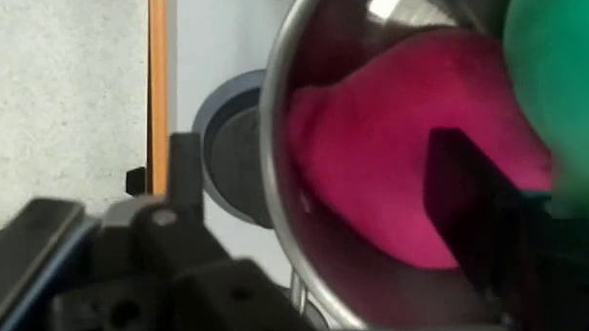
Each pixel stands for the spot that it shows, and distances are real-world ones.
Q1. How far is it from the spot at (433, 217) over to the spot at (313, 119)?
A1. roughly 3.7cm

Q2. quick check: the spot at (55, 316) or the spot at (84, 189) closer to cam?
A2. the spot at (55, 316)

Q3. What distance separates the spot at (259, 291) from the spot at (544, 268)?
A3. roughly 4.3cm

